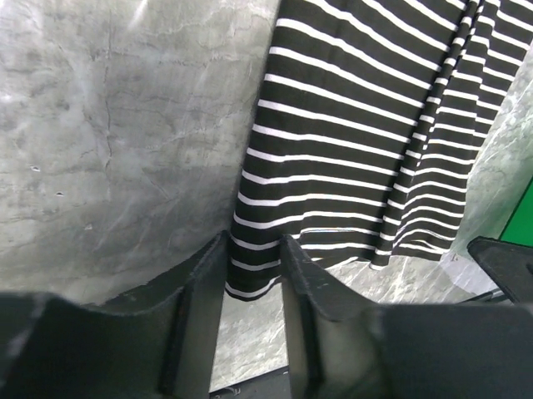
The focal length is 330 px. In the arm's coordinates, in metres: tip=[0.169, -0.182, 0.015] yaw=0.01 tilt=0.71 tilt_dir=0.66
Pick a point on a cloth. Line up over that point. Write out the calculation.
Cloth: pixel (381, 95)
Going straight down, the gripper lands at: (252, 240)
Error right in the picture: about 0.072 m
Error up in the picture: about 0.059 m
Picture right, in the arm's axes = (cos(yaw), sin(yaw)) = (cos(0.01), sin(0.01)) = (1.000, 0.010)
Picture up, in the arm's axes = (-sin(yaw), cos(yaw)) = (-0.010, 1.000)
Move = error right * picture right + error up * picture up = 0.072 * (1.000, 0.010) + 0.059 * (-0.010, 1.000) = (0.071, 0.060) m
Target = tip + move = (0.169, -0.182) + (0.071, 0.060) = (0.240, -0.122) m
Length of the move = sqrt(0.071^2 + 0.060^2) = 0.093 m
Lined up already (within 0.02 m)? 0.093 >= 0.02, so no
